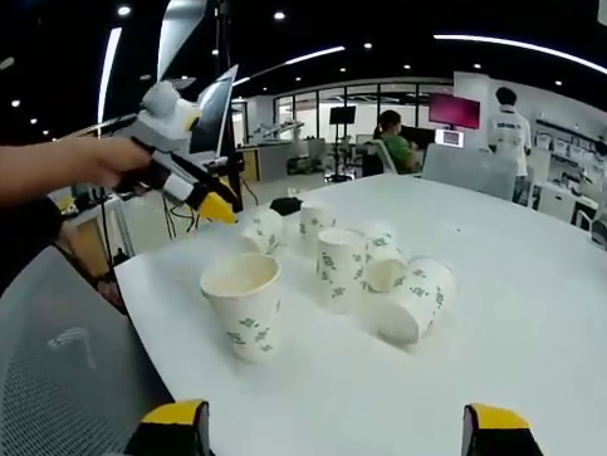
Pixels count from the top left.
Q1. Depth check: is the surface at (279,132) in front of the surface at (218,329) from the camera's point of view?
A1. no

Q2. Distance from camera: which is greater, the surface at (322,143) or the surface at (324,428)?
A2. The surface at (322,143), by depth.

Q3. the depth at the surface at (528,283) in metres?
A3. Roughly 0.321 m.

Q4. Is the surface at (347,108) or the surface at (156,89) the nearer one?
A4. That would be the surface at (156,89).

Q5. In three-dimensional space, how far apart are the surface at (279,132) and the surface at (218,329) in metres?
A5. Straight line: 5.320 m.

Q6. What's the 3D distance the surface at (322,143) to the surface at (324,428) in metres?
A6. Approximately 5.362 m.

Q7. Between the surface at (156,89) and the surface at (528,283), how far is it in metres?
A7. 0.599 m or so.

